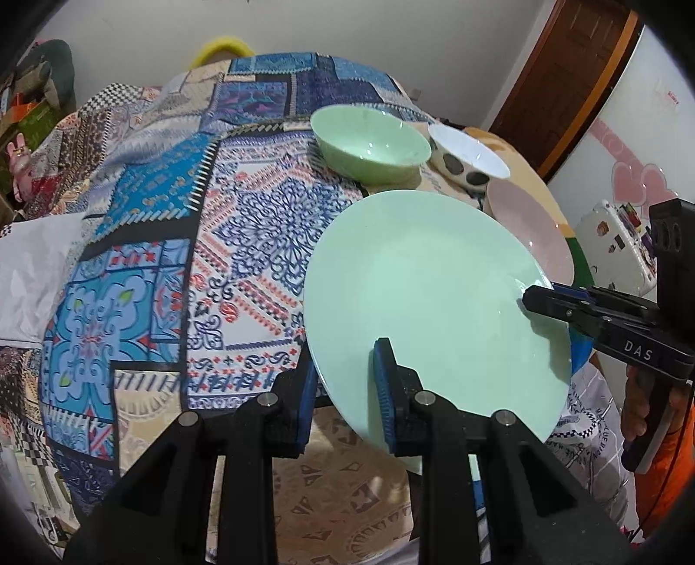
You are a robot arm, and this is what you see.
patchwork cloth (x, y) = (173, 226)
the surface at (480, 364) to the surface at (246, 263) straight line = 0.191 m
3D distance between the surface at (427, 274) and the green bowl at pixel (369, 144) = 0.246 m
